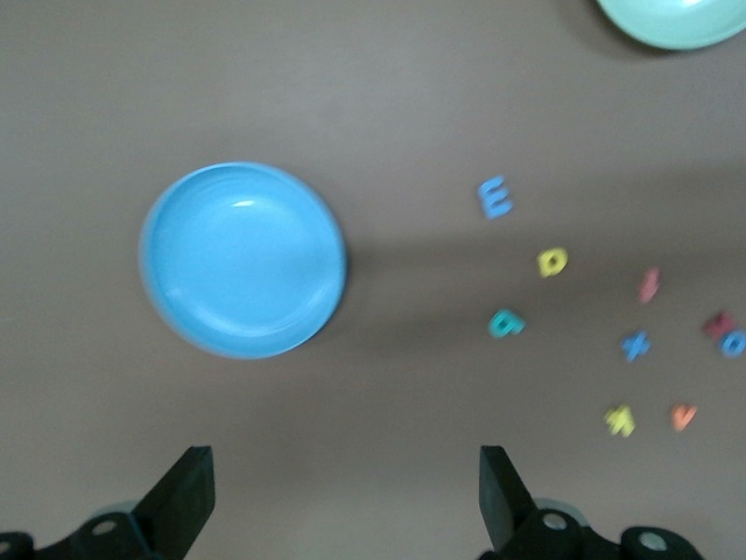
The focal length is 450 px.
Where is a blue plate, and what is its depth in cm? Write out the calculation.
Pixel: (241, 245)
Opposite edges: (140, 260), (345, 260)
Size in the image = 345 - 140 = 205 px
True size: about 20.2 cm
Depth = focal length * true size / size in the image = 450 * 20.2 / 205 = 44.3 cm
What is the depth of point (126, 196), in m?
0.454
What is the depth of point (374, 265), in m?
0.475
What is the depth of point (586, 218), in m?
0.466
